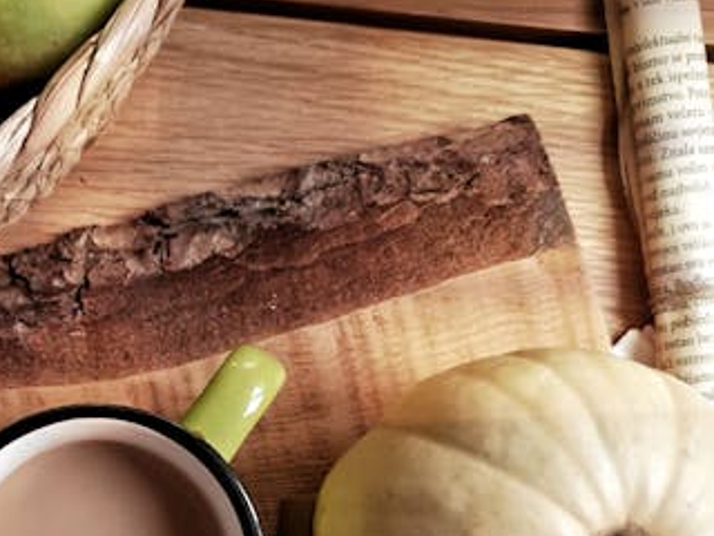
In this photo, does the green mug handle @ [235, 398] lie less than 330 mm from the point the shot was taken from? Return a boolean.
False
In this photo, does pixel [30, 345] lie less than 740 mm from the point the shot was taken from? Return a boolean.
True
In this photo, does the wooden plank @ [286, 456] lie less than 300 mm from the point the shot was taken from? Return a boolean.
False
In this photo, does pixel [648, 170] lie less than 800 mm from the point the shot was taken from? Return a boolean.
True
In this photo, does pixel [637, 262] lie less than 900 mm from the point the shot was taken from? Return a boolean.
True
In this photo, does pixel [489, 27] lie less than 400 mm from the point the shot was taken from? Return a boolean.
False
